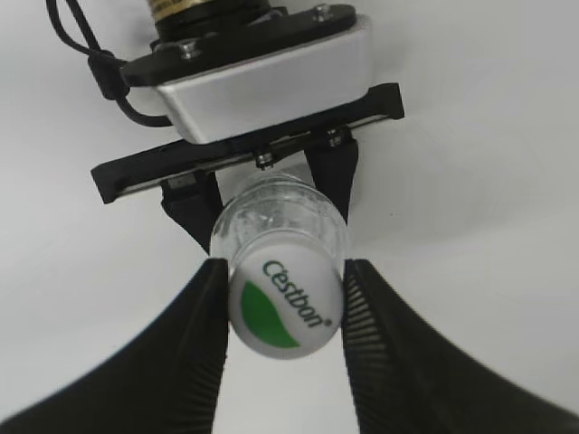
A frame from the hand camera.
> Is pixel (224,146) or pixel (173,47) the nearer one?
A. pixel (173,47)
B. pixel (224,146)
A
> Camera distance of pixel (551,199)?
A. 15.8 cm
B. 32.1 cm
B
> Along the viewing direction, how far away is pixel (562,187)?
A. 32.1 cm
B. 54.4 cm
A
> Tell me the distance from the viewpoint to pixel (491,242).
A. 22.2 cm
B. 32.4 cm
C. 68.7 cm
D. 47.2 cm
B
